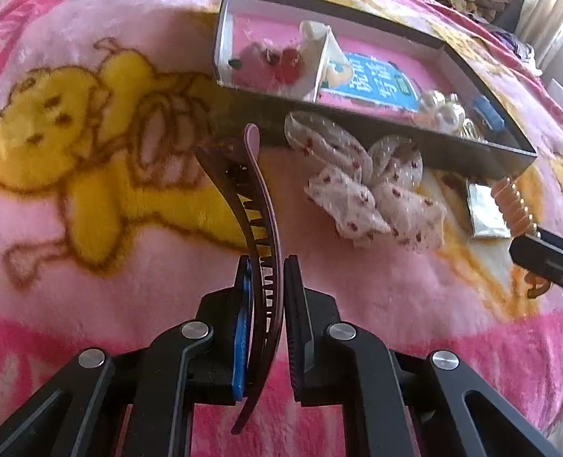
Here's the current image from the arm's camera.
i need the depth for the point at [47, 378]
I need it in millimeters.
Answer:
109 mm
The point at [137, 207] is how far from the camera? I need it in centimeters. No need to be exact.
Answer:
16 cm
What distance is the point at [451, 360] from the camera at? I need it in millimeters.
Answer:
70 mm
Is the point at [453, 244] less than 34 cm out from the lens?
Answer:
yep
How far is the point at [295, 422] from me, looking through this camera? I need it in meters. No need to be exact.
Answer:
0.14 m
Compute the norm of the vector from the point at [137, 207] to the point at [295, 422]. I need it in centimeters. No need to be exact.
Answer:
13 cm
